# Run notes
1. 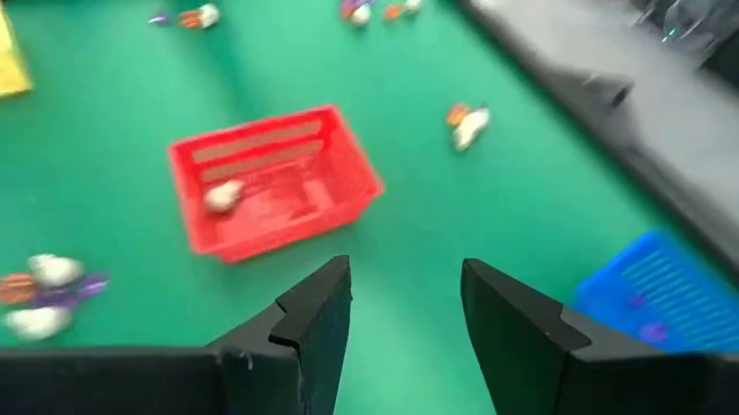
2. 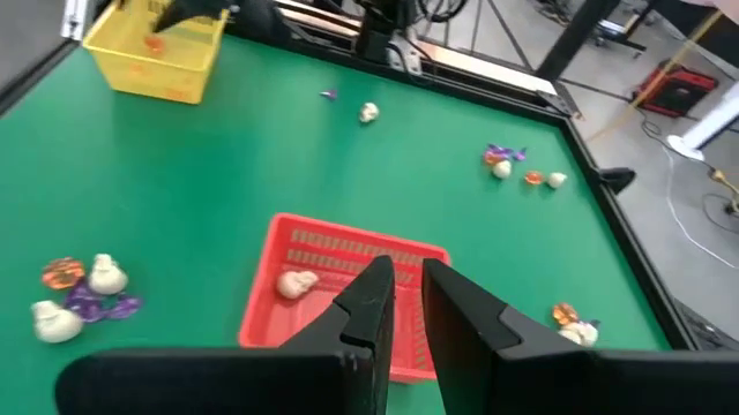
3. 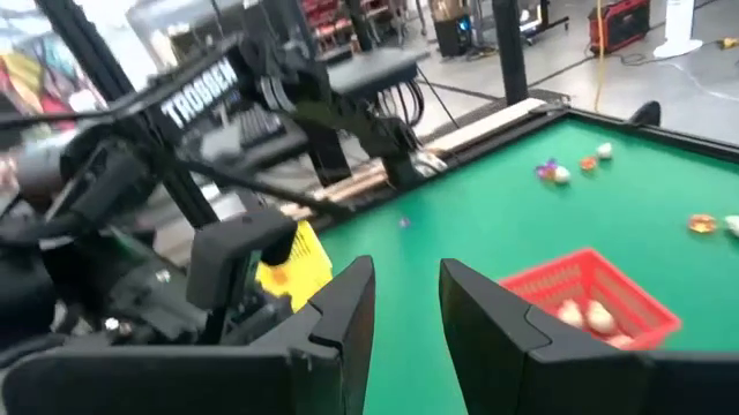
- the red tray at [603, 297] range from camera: 37.1 cm
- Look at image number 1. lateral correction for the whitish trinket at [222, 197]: left
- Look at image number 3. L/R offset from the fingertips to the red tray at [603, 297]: 21.8 cm right
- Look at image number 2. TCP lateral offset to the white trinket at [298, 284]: 7.3 cm left
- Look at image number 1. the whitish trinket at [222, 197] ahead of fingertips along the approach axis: 22.5 cm
